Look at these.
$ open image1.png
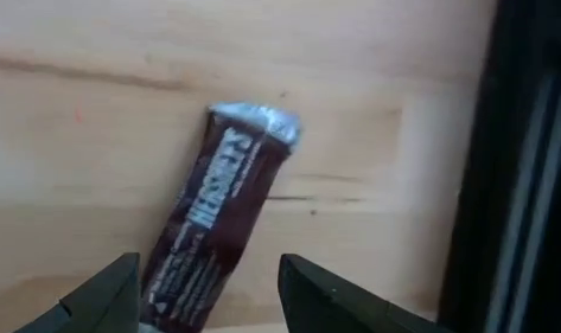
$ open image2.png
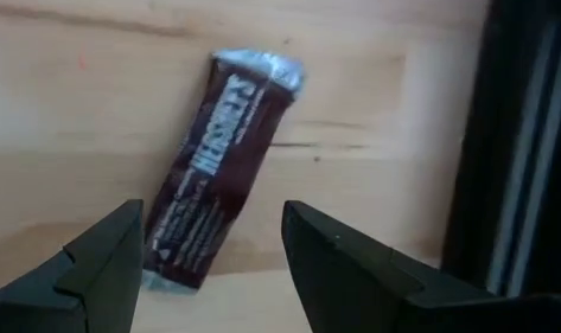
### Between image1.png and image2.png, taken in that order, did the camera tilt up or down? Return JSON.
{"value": "down"}

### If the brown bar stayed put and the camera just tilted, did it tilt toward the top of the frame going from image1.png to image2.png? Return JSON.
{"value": "no"}

